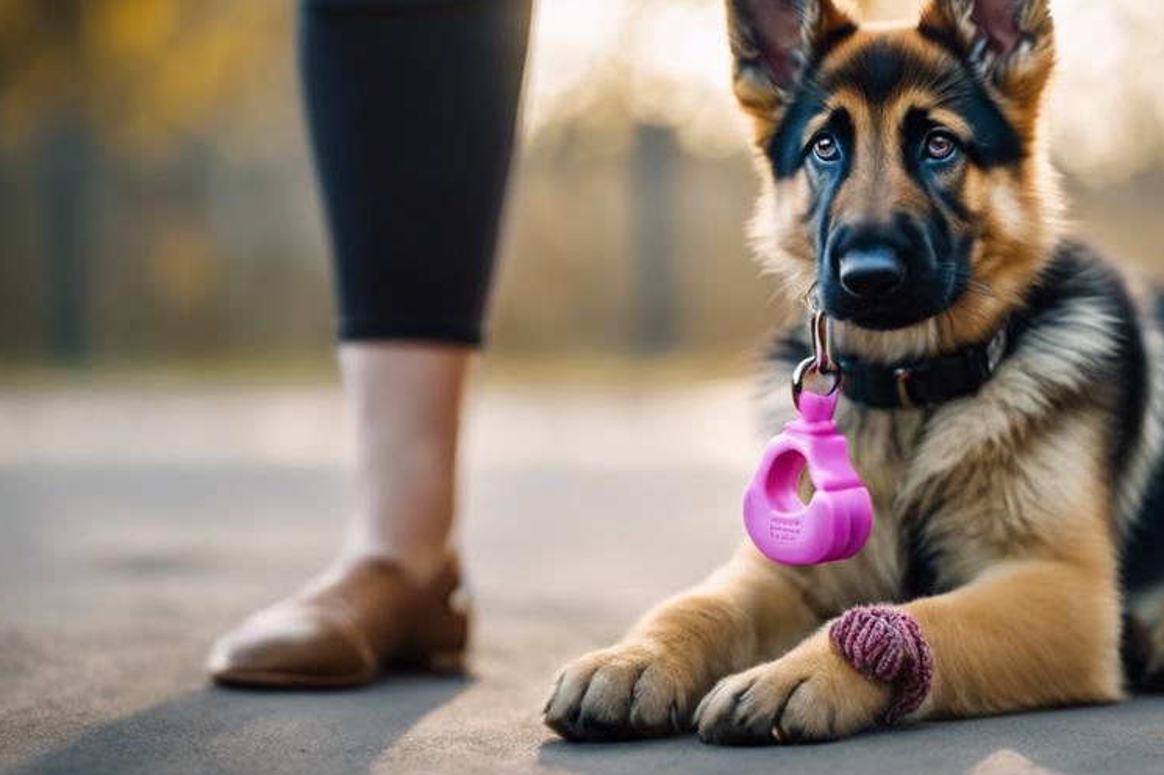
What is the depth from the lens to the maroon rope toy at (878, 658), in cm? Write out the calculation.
Edges: (849, 609), (917, 712)
True size across the view ≈ 20.8 cm
Size in pixels = sqrt((917 - 849)^2 + (712 - 609)^2) = 123 px
Focal length ≈ 1550 px
Distance = focal length * true size / size in pixels = 1550 * 20.8 / 123 = 262.1 cm
